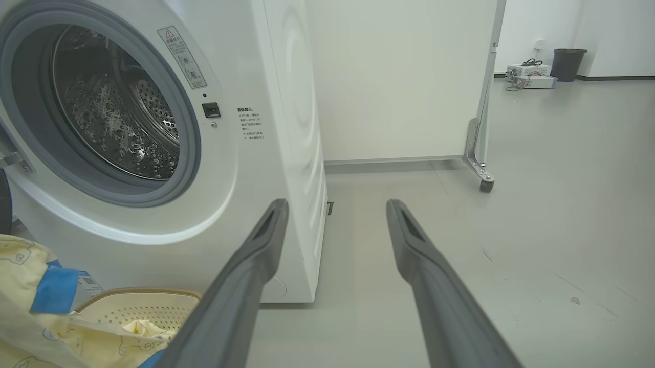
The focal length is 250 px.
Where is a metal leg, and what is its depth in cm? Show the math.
Position in the image: (469, 159)
Opposite edges: (468, 130), (484, 191)
Apparent size = √((484 − 468)² + (191 − 130)²) = 63 px
True size ≈ 24.9 cm
Depth = focal length × true size ÷ apparent size = 250 × 24.9 ÷ 63 = 98.8 cm
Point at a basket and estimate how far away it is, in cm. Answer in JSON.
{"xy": [162, 305], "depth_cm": 51.0}
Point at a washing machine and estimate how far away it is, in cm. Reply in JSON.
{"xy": [160, 134], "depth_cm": 65.2}
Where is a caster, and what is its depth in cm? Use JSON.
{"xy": [485, 184], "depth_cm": 90.7}
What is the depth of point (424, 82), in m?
0.869
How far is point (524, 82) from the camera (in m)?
2.185
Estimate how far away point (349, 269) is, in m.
0.683
